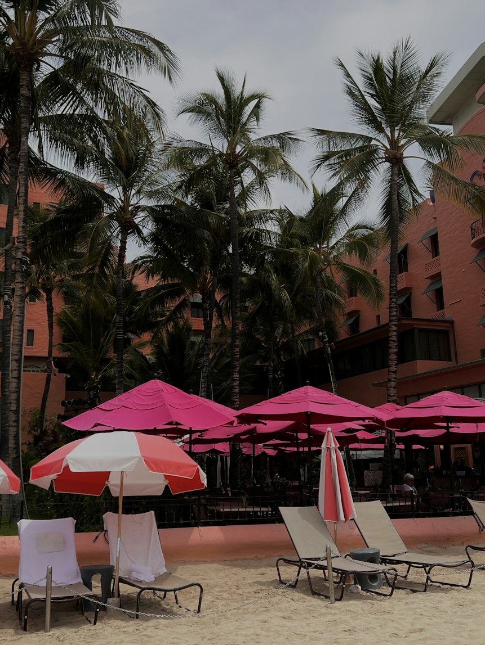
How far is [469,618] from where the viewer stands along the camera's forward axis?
7.15 metres

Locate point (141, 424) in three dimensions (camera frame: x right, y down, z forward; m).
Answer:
(-1.65, 1.68, 10.27)

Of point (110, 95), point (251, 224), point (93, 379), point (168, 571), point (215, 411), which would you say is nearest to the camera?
point (168, 571)

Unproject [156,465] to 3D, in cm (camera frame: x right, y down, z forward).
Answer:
(-101, 168, 735)

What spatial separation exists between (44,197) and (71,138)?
64.5 feet

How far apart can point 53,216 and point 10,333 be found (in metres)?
5.54

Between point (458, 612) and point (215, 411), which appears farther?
point (215, 411)

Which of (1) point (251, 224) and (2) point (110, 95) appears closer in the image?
(2) point (110, 95)

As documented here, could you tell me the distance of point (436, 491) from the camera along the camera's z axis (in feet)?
57.7

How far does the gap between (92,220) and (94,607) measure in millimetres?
14417

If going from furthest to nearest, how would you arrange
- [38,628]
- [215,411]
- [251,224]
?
[251,224]
[215,411]
[38,628]

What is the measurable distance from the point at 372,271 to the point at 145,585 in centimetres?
3262

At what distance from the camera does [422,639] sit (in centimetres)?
632

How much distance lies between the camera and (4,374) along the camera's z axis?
1532 centimetres

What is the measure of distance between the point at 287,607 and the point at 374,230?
2238 cm

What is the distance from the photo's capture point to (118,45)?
13841 millimetres

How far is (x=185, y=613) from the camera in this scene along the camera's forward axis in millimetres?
7607

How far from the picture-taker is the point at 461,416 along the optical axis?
11.6 metres

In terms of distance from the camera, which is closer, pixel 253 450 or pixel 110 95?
pixel 110 95

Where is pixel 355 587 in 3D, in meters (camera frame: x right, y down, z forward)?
(1.54, 3.62, 8.57)

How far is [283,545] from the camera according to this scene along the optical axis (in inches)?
442

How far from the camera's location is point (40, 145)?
16973 millimetres

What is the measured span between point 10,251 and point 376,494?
10624 mm
